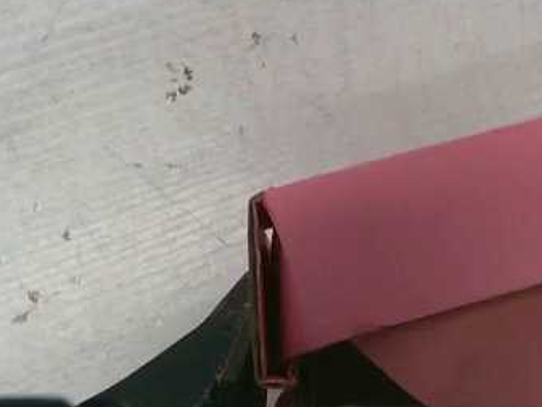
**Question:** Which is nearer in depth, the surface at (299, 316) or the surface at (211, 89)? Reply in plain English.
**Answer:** It looks like the surface at (299, 316) is nearer.

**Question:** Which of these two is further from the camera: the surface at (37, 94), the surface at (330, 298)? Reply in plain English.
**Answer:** The surface at (37, 94) lies farther out.

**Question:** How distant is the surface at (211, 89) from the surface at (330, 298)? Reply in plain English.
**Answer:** Somewhere around 4.8 inches.

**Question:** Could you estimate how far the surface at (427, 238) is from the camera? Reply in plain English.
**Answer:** The surface at (427, 238) sits about 3.3 inches away.

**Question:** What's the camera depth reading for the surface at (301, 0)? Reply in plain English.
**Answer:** The depth is 7.8 inches.

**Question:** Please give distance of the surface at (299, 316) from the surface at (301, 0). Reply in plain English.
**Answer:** Approximately 5.5 inches.

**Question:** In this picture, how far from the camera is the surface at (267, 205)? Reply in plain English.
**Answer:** I'd estimate 3.4 inches.

